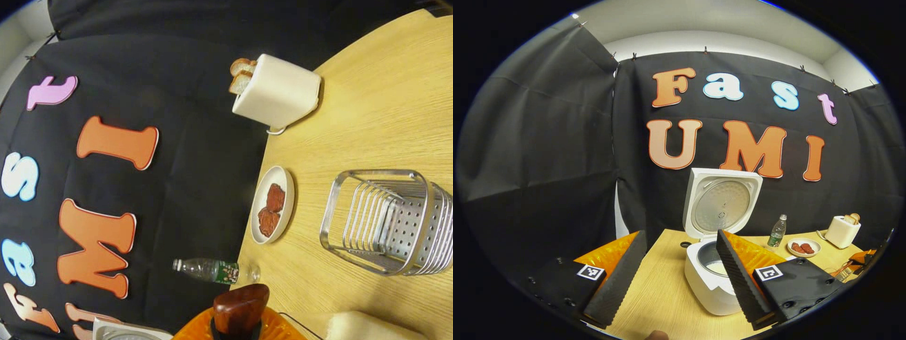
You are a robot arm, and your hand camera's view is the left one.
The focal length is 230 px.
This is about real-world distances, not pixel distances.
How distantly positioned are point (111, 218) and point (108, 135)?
31.3 cm

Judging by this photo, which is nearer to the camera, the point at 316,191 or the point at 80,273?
the point at 316,191

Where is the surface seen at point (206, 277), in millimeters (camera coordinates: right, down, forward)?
(-49, 274, 443)

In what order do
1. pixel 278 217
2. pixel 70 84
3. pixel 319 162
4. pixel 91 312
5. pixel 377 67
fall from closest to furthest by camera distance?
pixel 377 67 → pixel 319 162 → pixel 278 217 → pixel 91 312 → pixel 70 84

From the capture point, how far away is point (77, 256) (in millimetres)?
580

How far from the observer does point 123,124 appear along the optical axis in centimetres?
67.1

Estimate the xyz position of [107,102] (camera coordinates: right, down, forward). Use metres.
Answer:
(-0.417, -0.290, 0.666)

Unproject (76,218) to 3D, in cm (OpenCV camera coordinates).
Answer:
(-50.7, 16.0, 59.9)

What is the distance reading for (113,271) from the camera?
23.86 inches

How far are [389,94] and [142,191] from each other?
2.263ft

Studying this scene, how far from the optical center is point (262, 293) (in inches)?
3.61

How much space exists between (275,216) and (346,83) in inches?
14.80

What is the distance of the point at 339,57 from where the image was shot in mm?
410

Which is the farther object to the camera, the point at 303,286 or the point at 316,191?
the point at 316,191

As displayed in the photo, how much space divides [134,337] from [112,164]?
0.571 meters

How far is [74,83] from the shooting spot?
2.118ft

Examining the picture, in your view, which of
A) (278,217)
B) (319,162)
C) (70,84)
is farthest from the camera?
(70,84)

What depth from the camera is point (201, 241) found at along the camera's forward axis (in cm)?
68.4

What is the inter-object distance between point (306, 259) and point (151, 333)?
1.263 feet

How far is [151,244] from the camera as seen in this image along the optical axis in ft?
2.124

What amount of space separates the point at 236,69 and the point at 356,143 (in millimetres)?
303

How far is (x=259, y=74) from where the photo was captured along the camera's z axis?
15.38 inches
